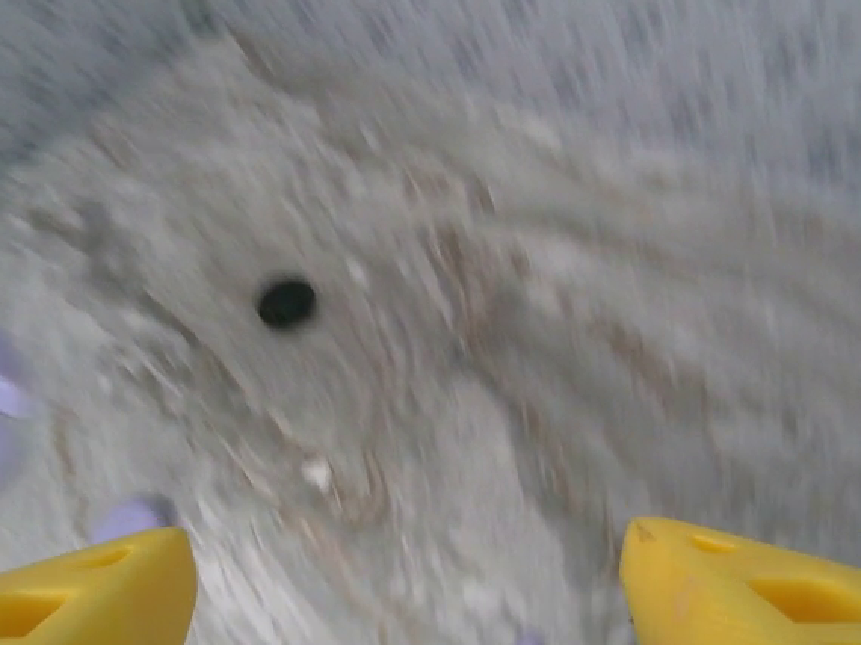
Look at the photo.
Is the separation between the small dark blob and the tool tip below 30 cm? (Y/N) N
